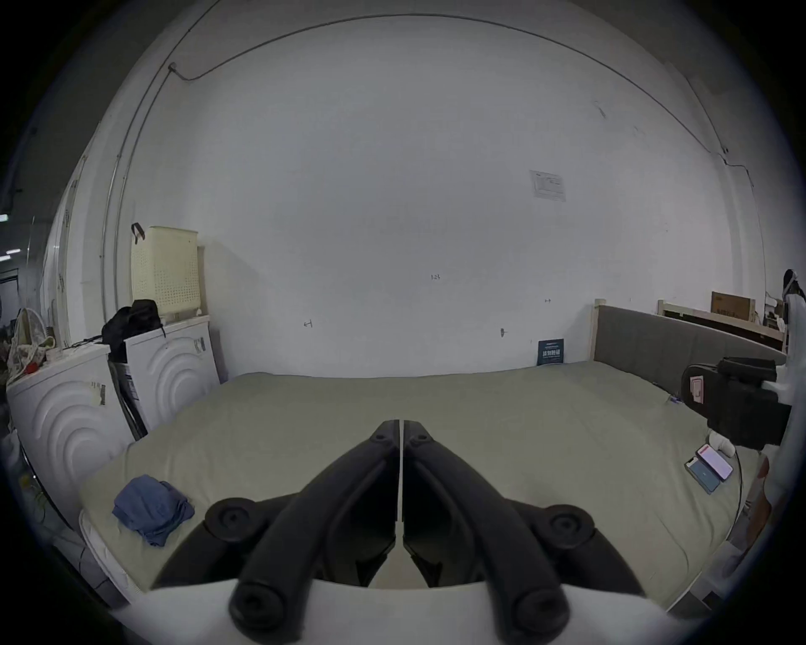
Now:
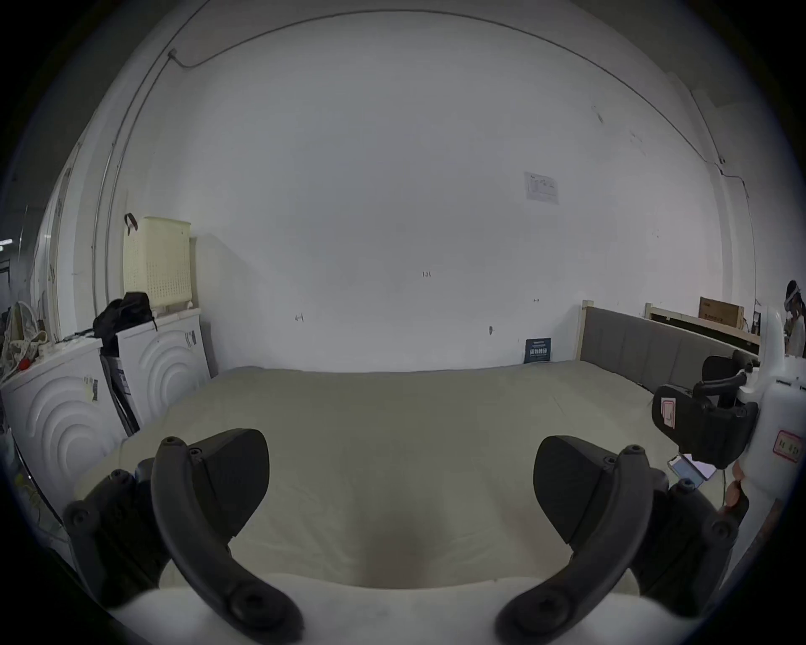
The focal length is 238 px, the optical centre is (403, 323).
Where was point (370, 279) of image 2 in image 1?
[379, 283]
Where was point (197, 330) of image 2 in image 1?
[206, 336]
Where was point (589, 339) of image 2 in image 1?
[602, 339]
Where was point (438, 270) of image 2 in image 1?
[446, 272]
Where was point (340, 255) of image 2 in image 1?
[347, 260]
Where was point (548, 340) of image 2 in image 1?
[561, 341]
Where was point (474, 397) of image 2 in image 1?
[486, 402]
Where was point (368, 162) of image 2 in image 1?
[372, 166]
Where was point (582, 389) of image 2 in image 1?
[597, 390]
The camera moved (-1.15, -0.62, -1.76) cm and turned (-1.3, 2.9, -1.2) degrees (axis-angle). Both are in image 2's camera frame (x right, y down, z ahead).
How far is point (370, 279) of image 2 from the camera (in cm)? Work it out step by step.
Match in image 1: (379, 283)
Lens distortion: small
With the camera's turn undone = (379, 283) rotated by (1.3, -2.9, 1.2) degrees = (368, 277)
Disparity in x = 368 − 370 = -2 px, too small to triangulate
Depth by eye ≈ 110.6 cm
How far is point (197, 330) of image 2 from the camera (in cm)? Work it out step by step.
Match in image 1: (206, 336)
Lens distortion: too large to triangulate
Depth by eye ≈ 97.2 cm
